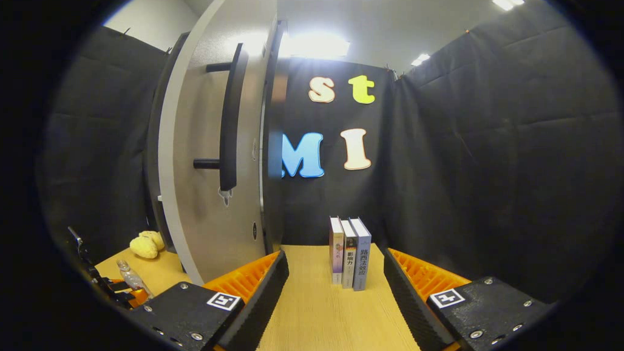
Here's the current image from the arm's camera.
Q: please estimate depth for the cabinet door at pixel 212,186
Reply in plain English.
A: About 0.176 m from the camera.
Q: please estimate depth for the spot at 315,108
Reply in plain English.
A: About 1.148 m from the camera.
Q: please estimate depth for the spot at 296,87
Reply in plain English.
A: About 1.151 m from the camera.
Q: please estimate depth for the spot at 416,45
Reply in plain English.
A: About 1.793 m from the camera.
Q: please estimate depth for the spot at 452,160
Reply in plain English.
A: About 0.667 m from the camera.
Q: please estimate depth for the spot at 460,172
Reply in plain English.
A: About 0.620 m from the camera.
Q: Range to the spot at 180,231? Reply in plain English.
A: About 0.112 m.
